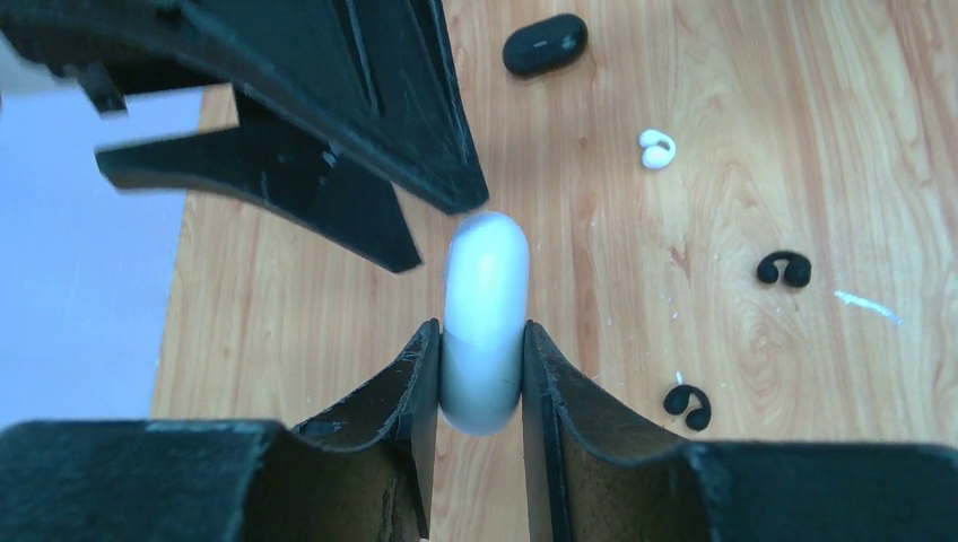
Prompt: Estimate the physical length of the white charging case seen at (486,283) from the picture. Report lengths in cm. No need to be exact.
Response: 6 cm

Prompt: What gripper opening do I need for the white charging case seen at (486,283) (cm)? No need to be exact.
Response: 2 cm

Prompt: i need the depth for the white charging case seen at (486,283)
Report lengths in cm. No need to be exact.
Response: 13 cm

